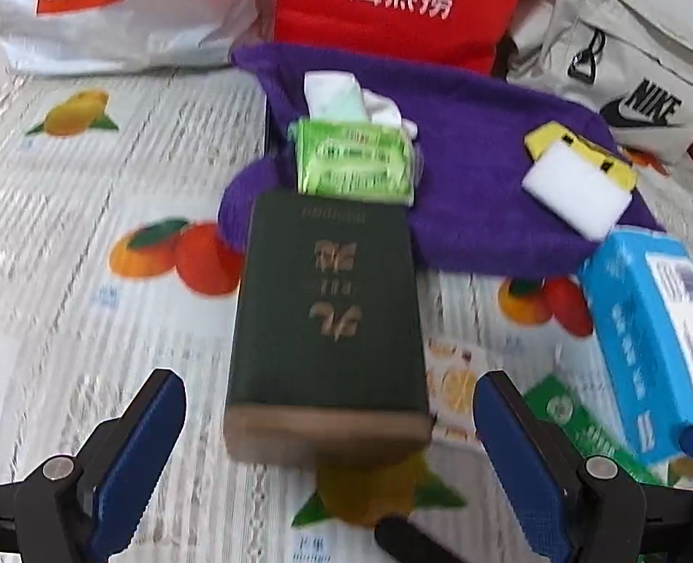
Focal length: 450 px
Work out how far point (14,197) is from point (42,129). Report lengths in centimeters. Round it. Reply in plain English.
distance from point (14,197) to point (42,129) is roughly 8 cm
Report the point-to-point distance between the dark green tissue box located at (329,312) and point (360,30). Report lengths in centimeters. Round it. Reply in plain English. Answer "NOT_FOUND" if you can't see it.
The vector from the dark green tissue box located at (329,312) to point (360,30) has a length of 32 cm.
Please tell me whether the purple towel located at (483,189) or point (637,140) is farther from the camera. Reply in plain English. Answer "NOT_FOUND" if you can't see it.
Looking at the purple towel located at (483,189) and point (637,140), the one further back is point (637,140).
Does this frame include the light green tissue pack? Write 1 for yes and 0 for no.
1
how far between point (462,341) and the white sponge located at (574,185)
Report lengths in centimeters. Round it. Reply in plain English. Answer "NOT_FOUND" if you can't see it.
As the crow flies, point (462,341) to the white sponge located at (574,185) is 16 cm.
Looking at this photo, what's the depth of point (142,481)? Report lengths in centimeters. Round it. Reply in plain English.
The distance from the camera to point (142,481) is 8 cm.
